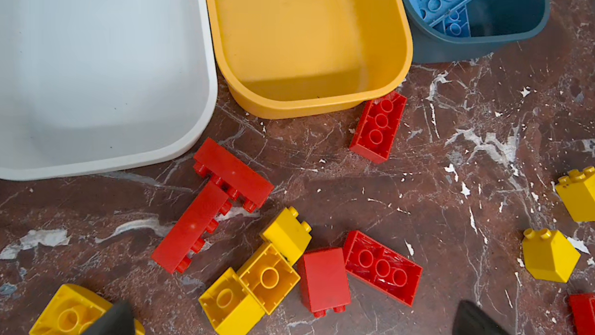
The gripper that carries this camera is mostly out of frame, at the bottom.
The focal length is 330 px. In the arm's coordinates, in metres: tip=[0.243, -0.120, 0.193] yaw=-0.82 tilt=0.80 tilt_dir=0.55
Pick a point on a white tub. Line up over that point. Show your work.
White tub: at (78, 73)
Spot straight below the gripper: (246, 278)
Gap right in the picture ≈ -0.146 m
Gap up in the picture ≈ 0.151 m
Picture right, in the arm's axes = (cos(yaw), sin(yaw)) = (cos(-0.82), sin(-0.82)) = (0.682, -0.731)
Picture up, in the arm's axes = (-sin(yaw), cos(yaw)) = (0.731, 0.682)
Move = gap right × picture right + gap up × picture up = -0.146 × (0.682, -0.731) + 0.151 × (0.731, 0.682) = (0.011, 0.210) m
Target = tip + move = (0.243, -0.120) + (0.011, 0.210) = (0.254, 0.090) m
Distance to move = √(0.011² + 0.210²) = 0.210 m
Lined up before moving (within 0.02 m)? 0.210 ≥ 0.02, so no
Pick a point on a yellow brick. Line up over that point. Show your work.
Yellow brick: at (586, 191)
Spot straight below the gripper: (246, 278)
Gap right in the picture ≈ 0.327 m
Gap up in the picture ≈ 0.067 m
Picture right, in the arm's axes = (cos(yaw), sin(yaw)) = (cos(-0.82), sin(-0.82)) = (0.682, -0.731)
Picture up, in the arm's axes = (-sin(yaw), cos(yaw)) = (0.731, 0.682)
Move = gap right × picture right + gap up × picture up = 0.327 × (0.682, -0.731) + 0.067 × (0.731, 0.682) = (0.272, -0.193) m
Target = tip + move = (0.243, -0.120) + (0.272, -0.193) = (0.515, -0.313) m
Distance to move = √(0.272² + (-0.193)²) = 0.334 m
Lined up before moving (within 0.02 m)? 0.334 ≥ 0.02, so no
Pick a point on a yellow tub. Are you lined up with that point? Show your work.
Yellow tub: at (312, 40)
Spot straight below the gripper: (246, 278)
Gap right in the picture ≈ 0.059 m
Gap up in the picture ≈ 0.204 m
Picture right, in the arm's axes = (cos(yaw), sin(yaw)) = (cos(-0.82), sin(-0.82)) = (0.682, -0.731)
Picture up, in the arm's axes = (-sin(yaw), cos(yaw)) = (0.731, 0.682)
Move = gap right × picture right + gap up × picture up = 0.059 × (0.682, -0.731) + 0.204 × (0.731, 0.682) = (0.189, 0.096) m
Target = tip + move = (0.243, -0.120) + (0.189, 0.096) = (0.432, -0.024) m
Distance to move = √(0.189² + 0.096²) = 0.212 m
Lined up (within 0.02 m)? 0.212 ≥ 0.02, so no
